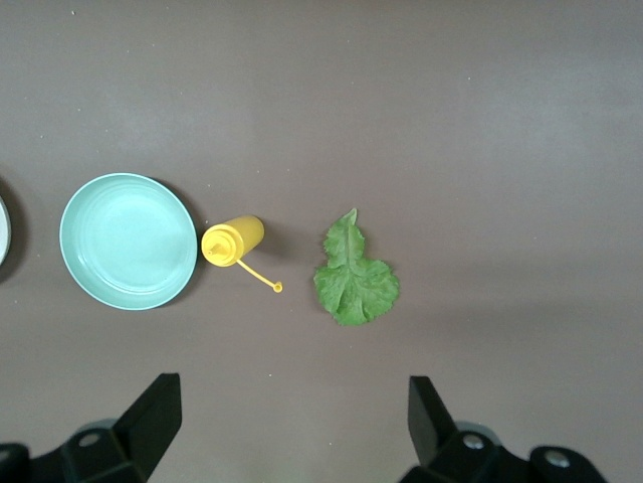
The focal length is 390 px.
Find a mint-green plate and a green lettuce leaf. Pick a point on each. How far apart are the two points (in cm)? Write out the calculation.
Mint-green plate: at (129, 243), depth ~ 56.8 cm
Green lettuce leaf: at (354, 277), depth ~ 56.1 cm
Gap in the image plane ~ 33.3 cm
Depth gap = 56.8 - 56.1 = 0.7 cm
Straight-line distance = sqrt(gap in the image plane**2 + depth gap**2) = sqrt(33.3**2 + 0.7**2) = 33.3 cm
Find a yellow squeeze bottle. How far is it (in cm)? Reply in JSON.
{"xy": [233, 243], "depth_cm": 41.9}
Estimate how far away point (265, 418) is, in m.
0.617
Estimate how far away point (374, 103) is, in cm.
53.1
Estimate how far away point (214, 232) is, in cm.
41.8
